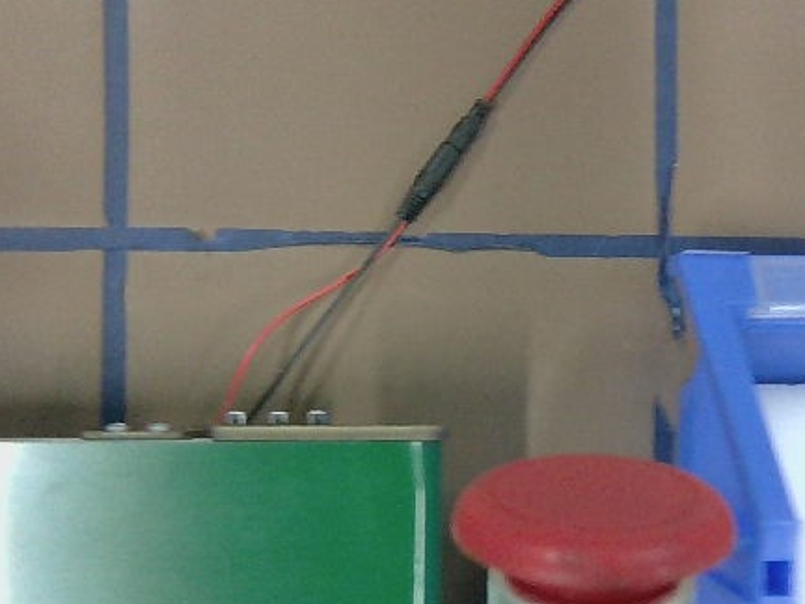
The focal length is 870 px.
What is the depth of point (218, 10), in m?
0.37
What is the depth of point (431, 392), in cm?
37.7
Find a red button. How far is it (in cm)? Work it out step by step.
Location: (595, 532)
Endpoints: (453, 534), (735, 534)
Size in pixels = 735 - 453 = 282 px
Real size ~ 4.1 cm
Distance from the camera = focal length * real size / size in pixels = 870 * 4.1 / 282 = 12.6 cm
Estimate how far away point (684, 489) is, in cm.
13.5
